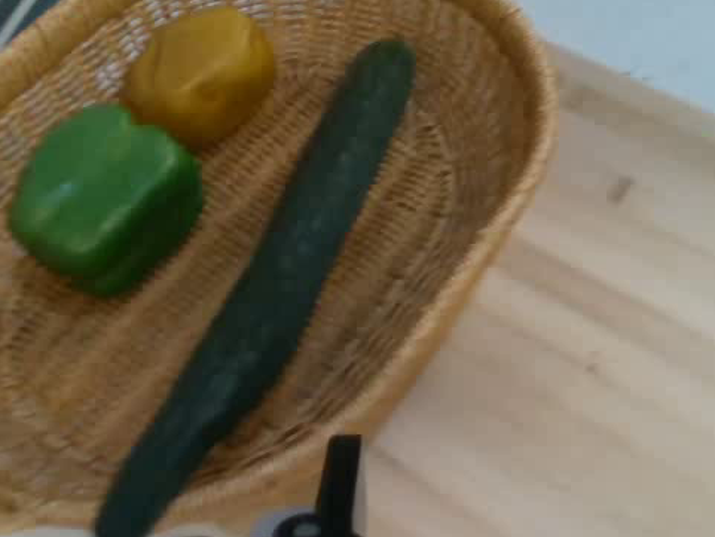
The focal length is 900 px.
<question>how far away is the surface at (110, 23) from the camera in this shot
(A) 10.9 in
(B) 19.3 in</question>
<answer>B</answer>
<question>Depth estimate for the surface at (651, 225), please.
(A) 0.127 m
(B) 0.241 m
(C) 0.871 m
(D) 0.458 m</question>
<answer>D</answer>
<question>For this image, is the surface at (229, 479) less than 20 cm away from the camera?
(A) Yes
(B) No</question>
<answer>B</answer>
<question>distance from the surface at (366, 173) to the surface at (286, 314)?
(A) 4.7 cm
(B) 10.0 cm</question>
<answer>B</answer>
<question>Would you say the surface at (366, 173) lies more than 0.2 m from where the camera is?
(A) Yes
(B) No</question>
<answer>A</answer>
